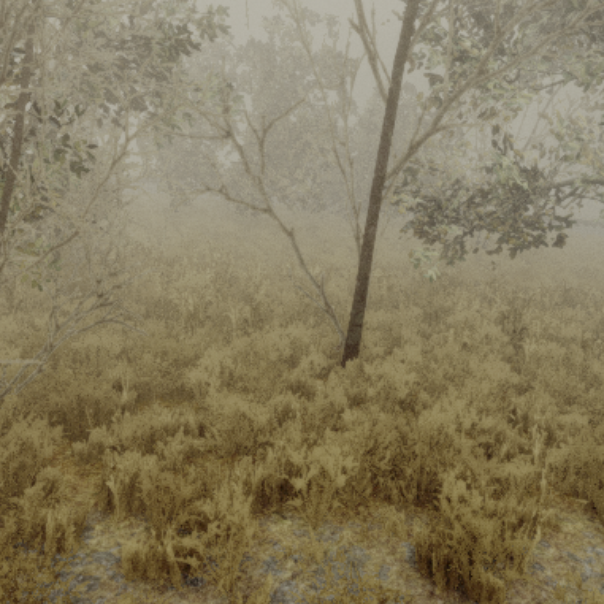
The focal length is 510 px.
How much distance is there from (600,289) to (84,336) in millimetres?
11461

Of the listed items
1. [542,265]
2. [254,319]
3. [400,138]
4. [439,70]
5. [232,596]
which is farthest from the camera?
[439,70]

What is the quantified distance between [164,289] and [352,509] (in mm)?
5425

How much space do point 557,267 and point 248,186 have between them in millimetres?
10062

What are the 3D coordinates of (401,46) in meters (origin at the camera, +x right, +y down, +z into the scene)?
(1.19, -3.00, 5.76)

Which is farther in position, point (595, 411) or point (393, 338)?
point (393, 338)

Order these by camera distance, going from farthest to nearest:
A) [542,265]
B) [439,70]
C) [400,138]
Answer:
[439,70] > [400,138] > [542,265]

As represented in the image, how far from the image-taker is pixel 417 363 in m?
7.28

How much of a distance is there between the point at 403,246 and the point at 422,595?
13.8 metres

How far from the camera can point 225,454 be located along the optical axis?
517 centimetres

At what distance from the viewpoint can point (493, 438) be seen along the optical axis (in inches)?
213

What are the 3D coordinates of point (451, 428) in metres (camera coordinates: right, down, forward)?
(1.50, 1.25, 4.95)

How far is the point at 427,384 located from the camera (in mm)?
6423

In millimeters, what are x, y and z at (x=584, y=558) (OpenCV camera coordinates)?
(2254, 2038, 3880)

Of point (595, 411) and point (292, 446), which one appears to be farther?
point (595, 411)

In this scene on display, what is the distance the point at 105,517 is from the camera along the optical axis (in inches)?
167

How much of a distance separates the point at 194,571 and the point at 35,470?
62.7 inches

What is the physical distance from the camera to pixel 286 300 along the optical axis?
30.8ft

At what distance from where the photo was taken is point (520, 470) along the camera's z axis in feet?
14.9

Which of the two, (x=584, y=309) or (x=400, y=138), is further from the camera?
(x=400, y=138)

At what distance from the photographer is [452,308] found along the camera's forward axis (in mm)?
9283

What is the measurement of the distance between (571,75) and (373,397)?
6.40 m

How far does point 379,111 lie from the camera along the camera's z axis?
19.7 meters
